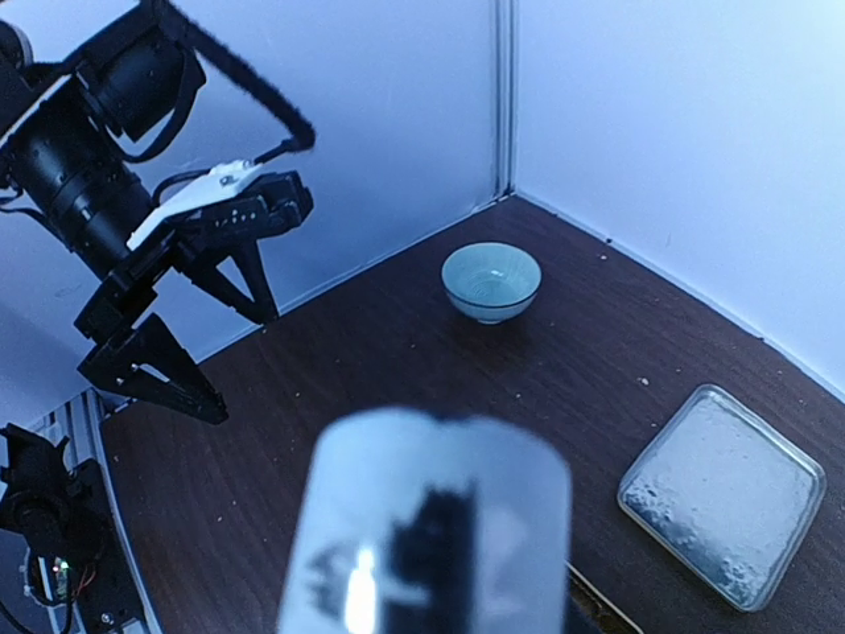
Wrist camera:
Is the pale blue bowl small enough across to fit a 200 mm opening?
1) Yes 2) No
1
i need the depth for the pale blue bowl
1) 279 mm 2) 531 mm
2
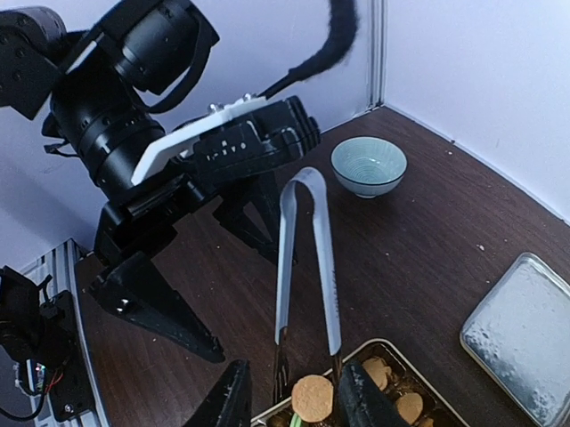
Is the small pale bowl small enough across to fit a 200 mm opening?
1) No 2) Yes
2
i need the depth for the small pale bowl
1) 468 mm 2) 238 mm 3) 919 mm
1
